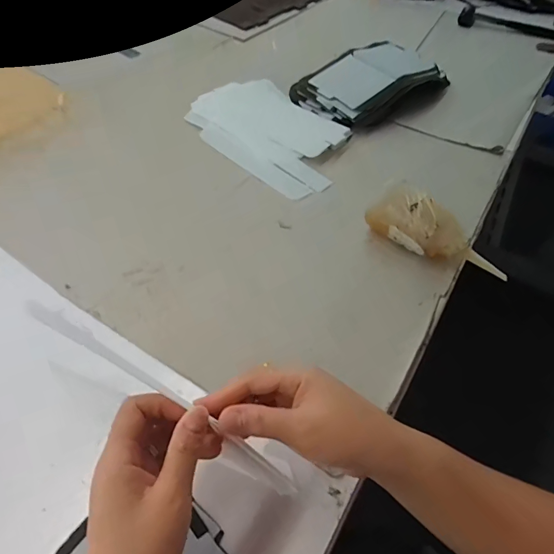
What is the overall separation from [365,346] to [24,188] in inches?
19.32

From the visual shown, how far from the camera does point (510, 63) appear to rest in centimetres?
90.7

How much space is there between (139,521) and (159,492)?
1.5 centimetres

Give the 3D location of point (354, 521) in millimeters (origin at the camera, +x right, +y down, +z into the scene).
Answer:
(79, 249, 394)

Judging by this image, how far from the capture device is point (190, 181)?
53.4 centimetres

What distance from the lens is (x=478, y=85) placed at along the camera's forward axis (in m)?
1.039

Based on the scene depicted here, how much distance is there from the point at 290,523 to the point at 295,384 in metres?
0.121

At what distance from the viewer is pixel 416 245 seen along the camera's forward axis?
0.441 meters

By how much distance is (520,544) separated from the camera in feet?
0.788

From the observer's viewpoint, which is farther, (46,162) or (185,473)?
(46,162)

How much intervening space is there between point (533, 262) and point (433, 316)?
4.154 feet

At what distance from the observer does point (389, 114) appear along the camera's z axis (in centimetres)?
68.2

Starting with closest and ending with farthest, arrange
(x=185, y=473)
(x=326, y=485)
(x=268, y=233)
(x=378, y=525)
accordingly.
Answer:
(x=185, y=473)
(x=326, y=485)
(x=378, y=525)
(x=268, y=233)

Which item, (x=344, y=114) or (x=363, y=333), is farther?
(x=344, y=114)

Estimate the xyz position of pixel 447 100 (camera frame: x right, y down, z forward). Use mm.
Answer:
(320, -331, 725)

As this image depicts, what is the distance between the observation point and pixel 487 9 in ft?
3.298

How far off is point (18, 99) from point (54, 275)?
40.0 centimetres

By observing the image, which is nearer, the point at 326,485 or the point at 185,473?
the point at 185,473

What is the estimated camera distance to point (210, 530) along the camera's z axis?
29.0 cm

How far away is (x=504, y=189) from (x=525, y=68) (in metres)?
1.091

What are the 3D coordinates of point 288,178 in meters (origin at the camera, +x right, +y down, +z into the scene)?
(0.016, -0.142, 0.556)

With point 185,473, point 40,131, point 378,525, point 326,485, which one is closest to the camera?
point 185,473

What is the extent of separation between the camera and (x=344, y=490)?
30.3 centimetres
